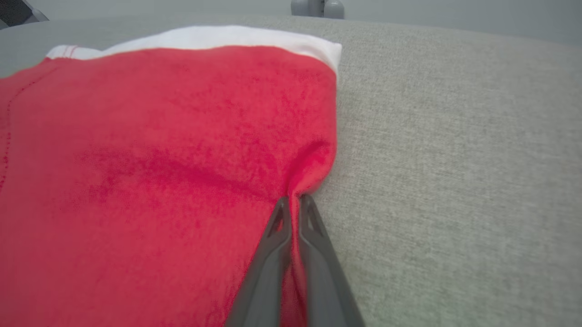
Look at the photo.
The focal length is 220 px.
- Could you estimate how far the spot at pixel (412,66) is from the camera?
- 5.8 inches
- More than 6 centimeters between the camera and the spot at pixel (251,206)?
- yes
